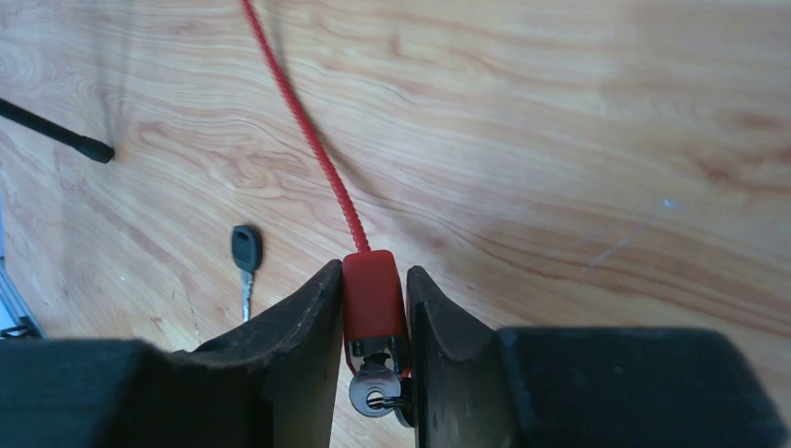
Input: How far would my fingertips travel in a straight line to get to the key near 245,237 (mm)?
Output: Distance is 127 mm.
